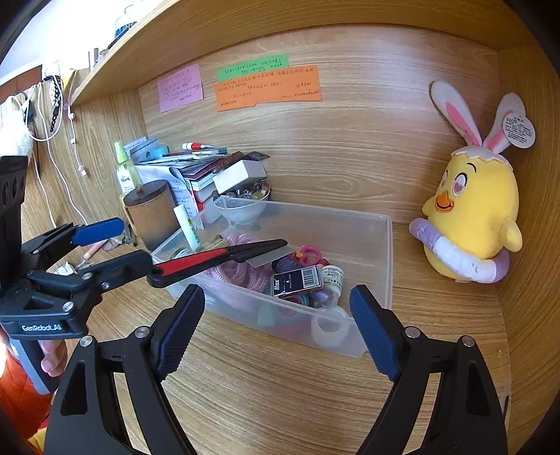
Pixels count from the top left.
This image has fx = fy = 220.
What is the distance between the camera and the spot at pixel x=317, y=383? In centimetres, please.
roughly 16.5 centimetres
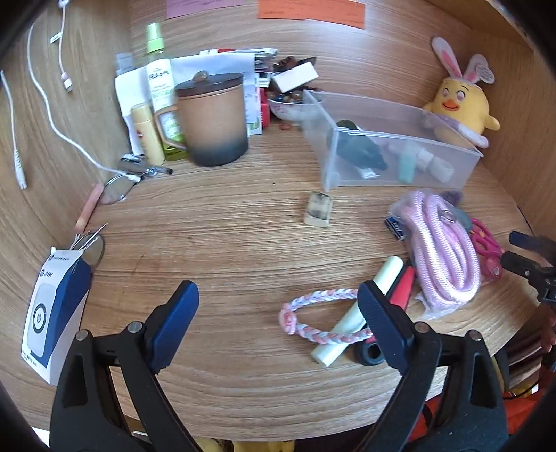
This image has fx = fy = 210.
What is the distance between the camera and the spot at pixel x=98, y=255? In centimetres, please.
roughly 17.5 centimetres
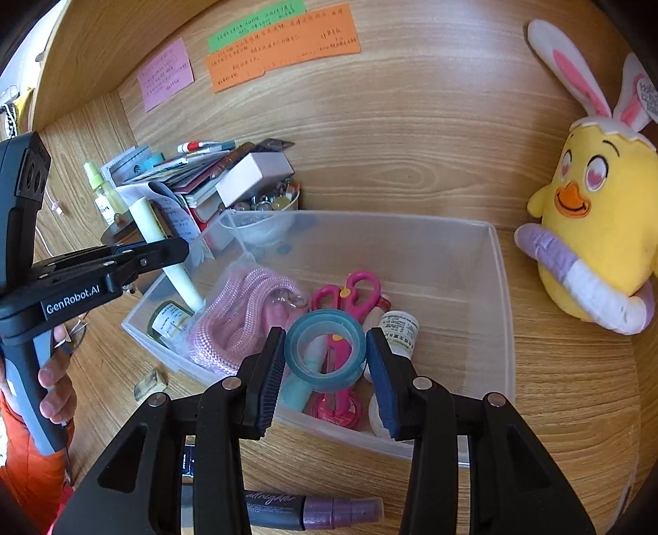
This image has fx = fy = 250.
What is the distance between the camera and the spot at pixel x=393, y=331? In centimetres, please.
roughly 16.4 centimetres
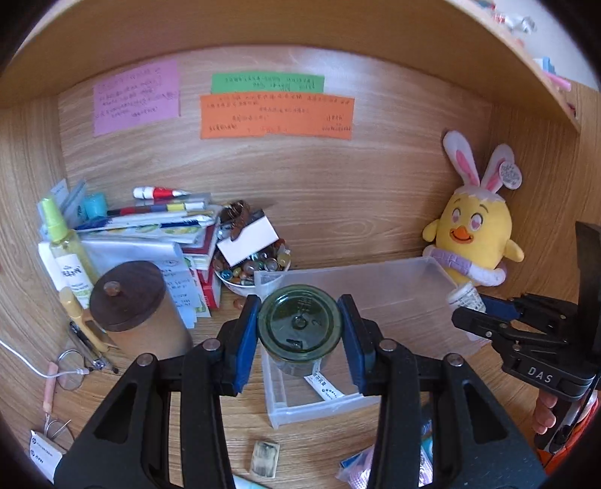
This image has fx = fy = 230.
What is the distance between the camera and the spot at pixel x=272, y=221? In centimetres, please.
roughly 35.9 centimetres
